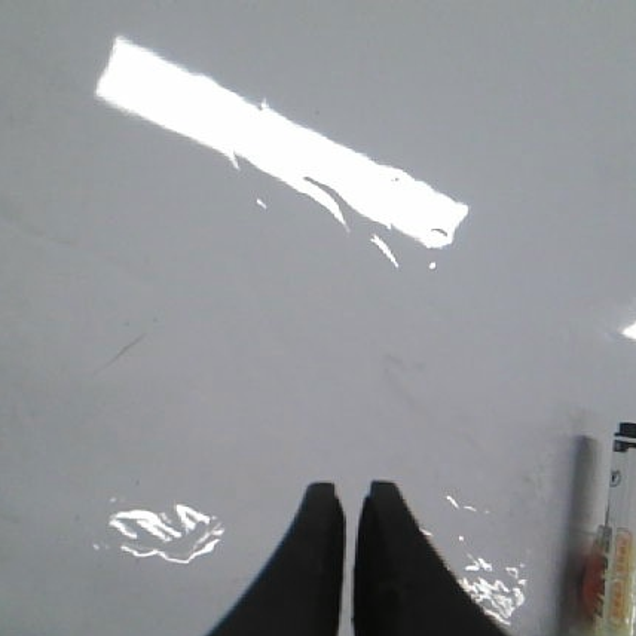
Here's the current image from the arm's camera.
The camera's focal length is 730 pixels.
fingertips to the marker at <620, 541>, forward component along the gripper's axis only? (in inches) 5.6in.
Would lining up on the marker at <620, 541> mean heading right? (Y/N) Y.
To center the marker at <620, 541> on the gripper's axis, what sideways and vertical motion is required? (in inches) Right: 4.2in / down: 4.3in.
